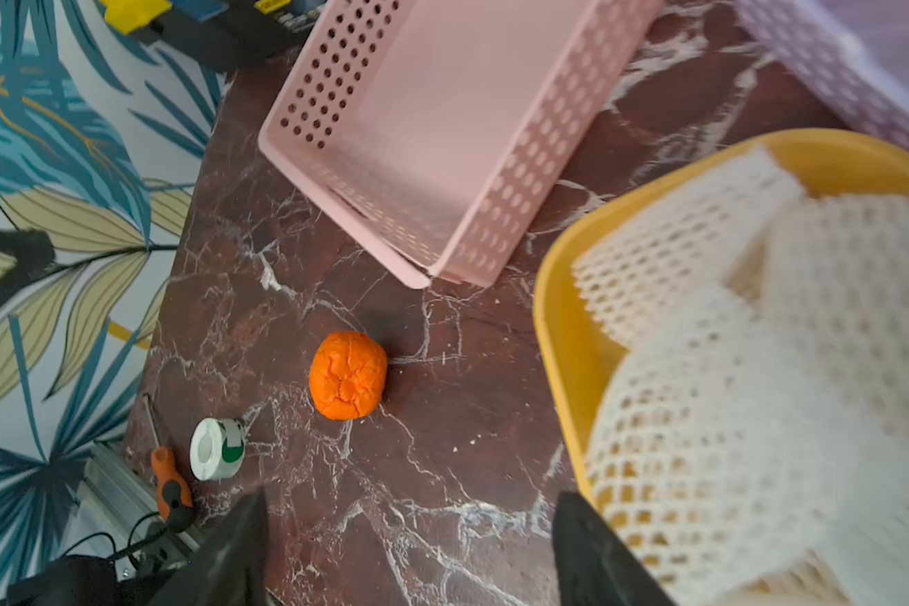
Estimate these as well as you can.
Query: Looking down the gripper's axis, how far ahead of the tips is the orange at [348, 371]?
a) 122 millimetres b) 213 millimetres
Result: b)
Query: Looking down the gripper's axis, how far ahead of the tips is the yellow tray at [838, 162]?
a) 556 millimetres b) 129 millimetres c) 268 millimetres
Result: b)
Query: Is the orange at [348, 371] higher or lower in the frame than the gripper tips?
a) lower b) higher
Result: b)
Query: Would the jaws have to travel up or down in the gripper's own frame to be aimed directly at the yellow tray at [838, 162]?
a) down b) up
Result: b)
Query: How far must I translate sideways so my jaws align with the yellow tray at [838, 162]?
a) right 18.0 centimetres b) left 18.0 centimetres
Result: a)
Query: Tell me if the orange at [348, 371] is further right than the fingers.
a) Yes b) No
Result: b)
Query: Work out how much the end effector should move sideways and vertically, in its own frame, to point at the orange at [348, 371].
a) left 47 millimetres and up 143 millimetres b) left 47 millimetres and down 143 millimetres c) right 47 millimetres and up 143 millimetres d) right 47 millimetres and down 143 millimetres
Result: b)
